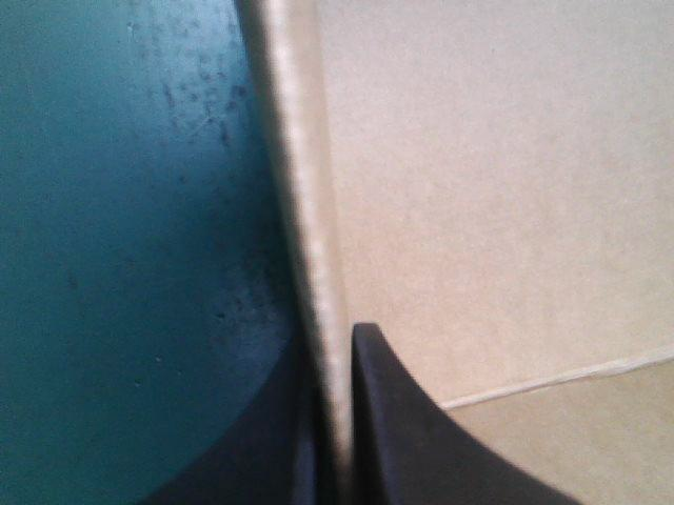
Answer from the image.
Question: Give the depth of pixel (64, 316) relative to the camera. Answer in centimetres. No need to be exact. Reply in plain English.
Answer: The range from the camera to pixel (64, 316) is 21 centimetres.

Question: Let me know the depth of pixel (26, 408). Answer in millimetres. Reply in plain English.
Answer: Looking through the camera, pixel (26, 408) is about 207 millimetres away.

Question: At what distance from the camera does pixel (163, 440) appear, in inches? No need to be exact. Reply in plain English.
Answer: Pixel (163, 440) sits 9 inches from the camera.

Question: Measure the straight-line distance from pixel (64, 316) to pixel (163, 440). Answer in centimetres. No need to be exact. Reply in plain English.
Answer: Going straight from pixel (64, 316) to pixel (163, 440) covers 7 centimetres.

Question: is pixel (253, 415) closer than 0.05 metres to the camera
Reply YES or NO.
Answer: NO

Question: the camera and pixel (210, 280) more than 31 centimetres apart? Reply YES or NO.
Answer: NO

